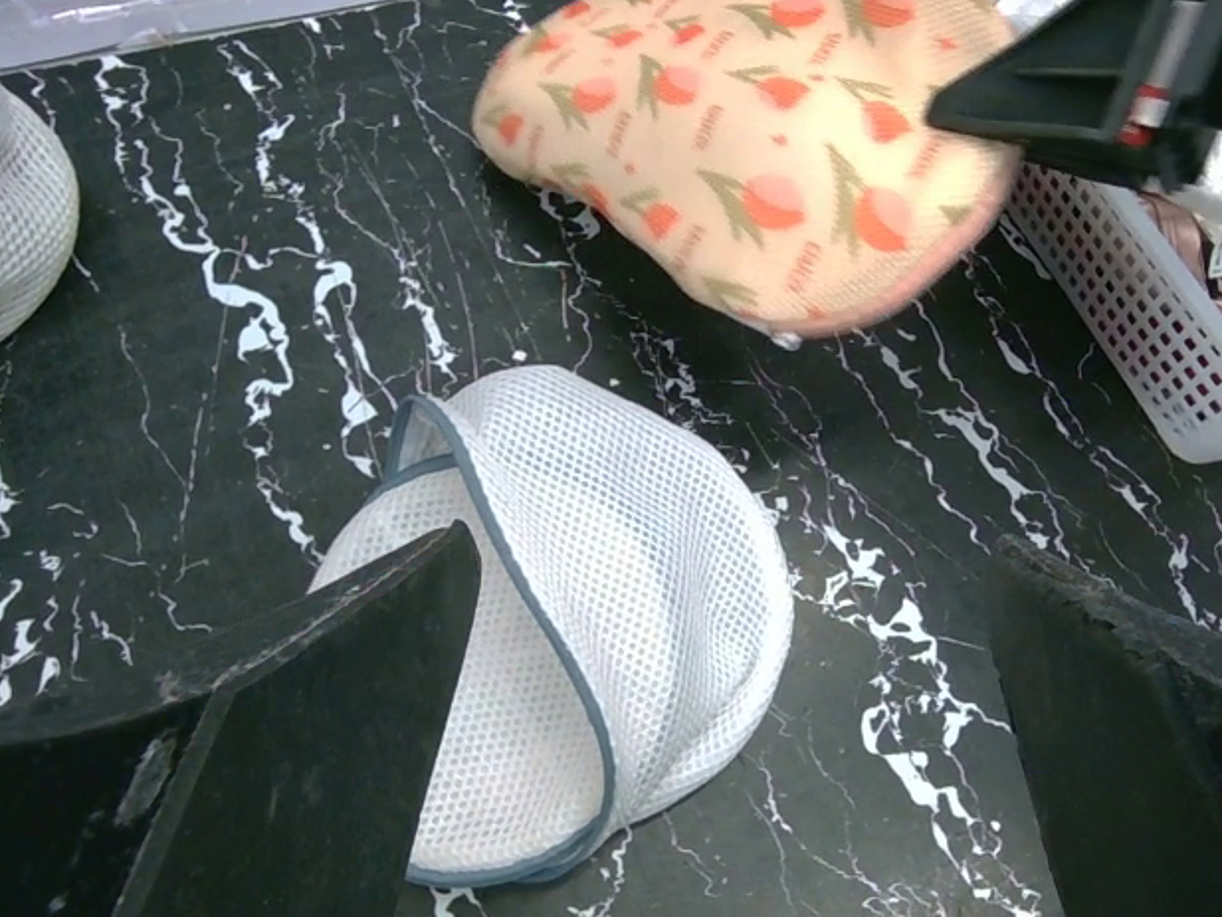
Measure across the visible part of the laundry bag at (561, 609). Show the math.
True size: about 18.2 cm
Edge pixels: (487, 377), (630, 822)
Size in the image = sqrt((630 - 487)^2 + (822 - 377)^2) = 467 px
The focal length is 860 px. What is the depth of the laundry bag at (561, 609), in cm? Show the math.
Distance from the camera = focal length * true size / size in the image = 860 * 18.2 / 467 = 33.5 cm
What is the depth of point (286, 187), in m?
0.44
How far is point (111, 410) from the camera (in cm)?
37.7
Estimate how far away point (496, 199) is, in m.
0.47
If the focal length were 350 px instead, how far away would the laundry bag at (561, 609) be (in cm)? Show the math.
Distance from the camera = focal length * true size / size in the image = 350 * 18.2 / 467 = 13.6 cm
